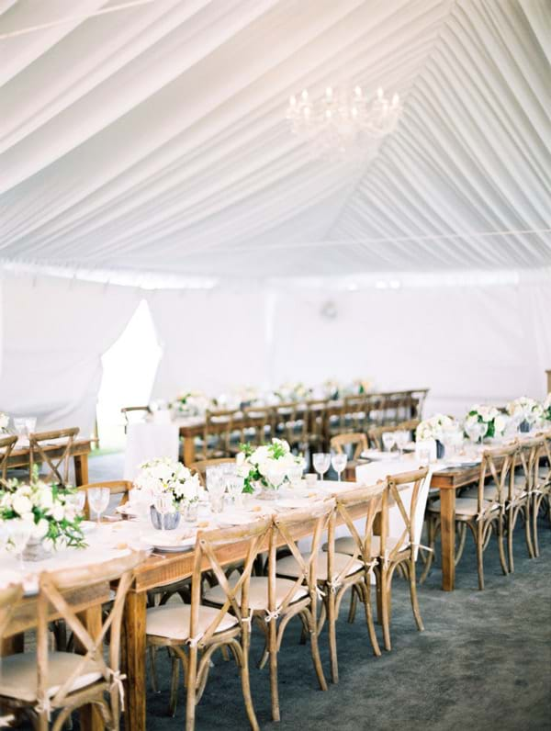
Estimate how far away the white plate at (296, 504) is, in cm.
453.9
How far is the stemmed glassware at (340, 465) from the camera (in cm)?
503.5
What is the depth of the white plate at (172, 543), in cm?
362.9
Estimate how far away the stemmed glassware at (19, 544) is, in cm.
320.9
